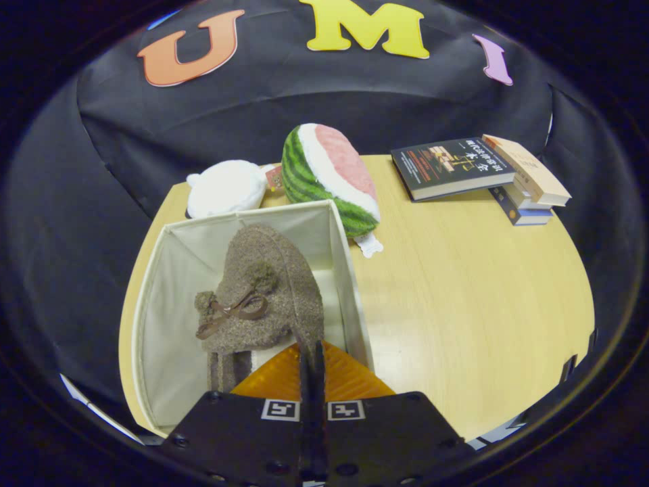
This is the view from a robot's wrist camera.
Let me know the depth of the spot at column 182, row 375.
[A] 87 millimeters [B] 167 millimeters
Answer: B
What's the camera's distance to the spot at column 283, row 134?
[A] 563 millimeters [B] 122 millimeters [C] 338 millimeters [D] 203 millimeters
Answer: A
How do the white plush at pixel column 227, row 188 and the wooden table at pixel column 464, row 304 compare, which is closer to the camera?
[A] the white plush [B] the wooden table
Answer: B
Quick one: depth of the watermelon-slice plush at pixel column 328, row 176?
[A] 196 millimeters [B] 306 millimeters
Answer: B
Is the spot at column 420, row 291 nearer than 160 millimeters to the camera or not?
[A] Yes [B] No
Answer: B
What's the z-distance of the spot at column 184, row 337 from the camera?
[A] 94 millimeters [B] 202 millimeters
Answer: B
